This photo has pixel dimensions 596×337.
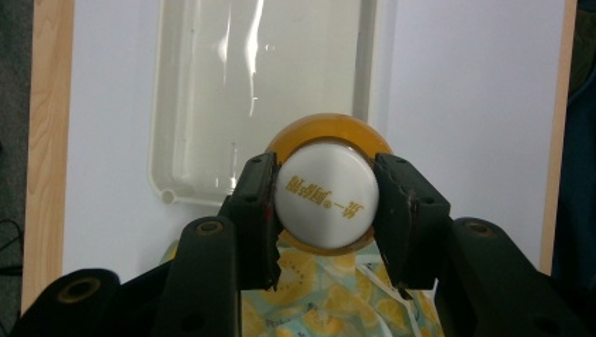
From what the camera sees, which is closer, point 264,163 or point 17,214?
point 264,163

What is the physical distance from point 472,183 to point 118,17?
1.330 feet

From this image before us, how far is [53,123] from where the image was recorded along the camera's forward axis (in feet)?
1.219

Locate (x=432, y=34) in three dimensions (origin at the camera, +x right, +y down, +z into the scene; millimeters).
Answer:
(127, -127, 290)

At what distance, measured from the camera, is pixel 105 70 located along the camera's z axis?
33.7cm

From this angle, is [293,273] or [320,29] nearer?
[293,273]

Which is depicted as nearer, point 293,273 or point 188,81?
point 293,273

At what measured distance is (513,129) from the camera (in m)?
0.281

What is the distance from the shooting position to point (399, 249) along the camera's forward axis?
79mm

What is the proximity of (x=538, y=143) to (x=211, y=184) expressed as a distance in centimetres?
31.5

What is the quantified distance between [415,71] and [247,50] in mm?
168

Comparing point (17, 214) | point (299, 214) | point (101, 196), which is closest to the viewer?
point (299, 214)

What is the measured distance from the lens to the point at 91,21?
0.338 meters

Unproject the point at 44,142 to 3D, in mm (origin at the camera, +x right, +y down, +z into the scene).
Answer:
(-312, -32, 374)

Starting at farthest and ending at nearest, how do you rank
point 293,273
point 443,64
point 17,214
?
point 17,214 → point 443,64 → point 293,273

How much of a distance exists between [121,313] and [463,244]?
0.071 m

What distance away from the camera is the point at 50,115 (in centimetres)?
37.2

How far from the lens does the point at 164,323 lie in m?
0.048

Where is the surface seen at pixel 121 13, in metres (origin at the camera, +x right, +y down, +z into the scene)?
(-0.194, -0.170, 0.333)

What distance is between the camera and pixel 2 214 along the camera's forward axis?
115.1 cm

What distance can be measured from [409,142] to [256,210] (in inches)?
9.88

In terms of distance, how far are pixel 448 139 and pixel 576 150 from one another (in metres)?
0.141

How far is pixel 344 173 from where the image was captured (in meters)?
0.090
